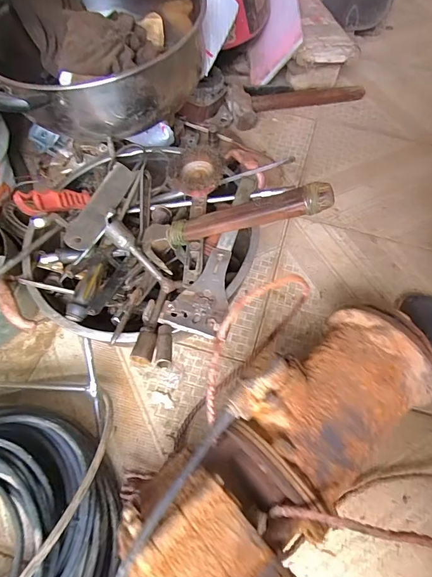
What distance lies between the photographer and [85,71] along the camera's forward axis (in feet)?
1.994

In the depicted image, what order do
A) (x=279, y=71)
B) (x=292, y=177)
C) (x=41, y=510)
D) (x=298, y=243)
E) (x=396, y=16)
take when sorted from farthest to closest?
(x=396, y=16) > (x=279, y=71) > (x=292, y=177) > (x=298, y=243) > (x=41, y=510)

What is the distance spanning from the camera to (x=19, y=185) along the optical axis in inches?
28.23

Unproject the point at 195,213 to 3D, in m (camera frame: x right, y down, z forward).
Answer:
(-0.028, -0.105, 0.524)

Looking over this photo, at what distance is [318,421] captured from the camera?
1.299ft

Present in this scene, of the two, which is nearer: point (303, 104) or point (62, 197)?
point (62, 197)

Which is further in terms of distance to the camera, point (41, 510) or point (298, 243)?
point (298, 243)

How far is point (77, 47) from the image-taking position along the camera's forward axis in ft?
1.928

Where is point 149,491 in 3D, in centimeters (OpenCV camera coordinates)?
(-6.9, 21.3, 40.7)

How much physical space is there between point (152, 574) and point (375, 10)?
4.602 feet

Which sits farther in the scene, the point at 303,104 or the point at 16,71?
the point at 303,104

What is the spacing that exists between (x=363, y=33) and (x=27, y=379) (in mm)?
1308

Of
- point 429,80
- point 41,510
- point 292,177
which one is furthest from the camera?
point 429,80

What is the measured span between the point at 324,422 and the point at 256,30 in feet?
2.990

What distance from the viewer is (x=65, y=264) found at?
1.699ft

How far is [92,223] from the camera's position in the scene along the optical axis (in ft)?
1.704

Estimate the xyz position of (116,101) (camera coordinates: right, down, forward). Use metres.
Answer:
(-0.134, -0.254, 0.512)

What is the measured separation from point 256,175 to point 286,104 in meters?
0.471

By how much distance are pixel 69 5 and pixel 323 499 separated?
0.855 m

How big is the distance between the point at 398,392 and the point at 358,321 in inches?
3.65

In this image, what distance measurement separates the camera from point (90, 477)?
420 mm

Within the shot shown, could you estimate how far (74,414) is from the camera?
53.8 centimetres

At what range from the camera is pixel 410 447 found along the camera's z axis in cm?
52.3
